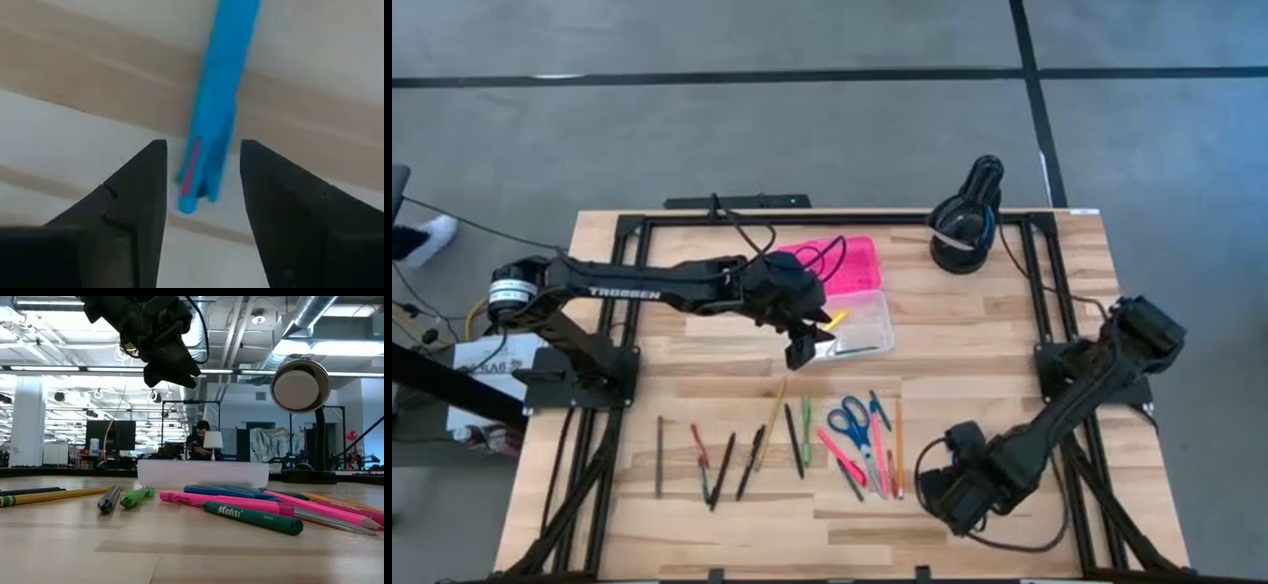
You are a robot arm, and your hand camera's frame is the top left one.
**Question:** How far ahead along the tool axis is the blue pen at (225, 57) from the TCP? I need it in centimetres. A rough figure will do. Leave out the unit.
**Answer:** 3

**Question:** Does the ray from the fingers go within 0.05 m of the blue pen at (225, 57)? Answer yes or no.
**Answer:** yes

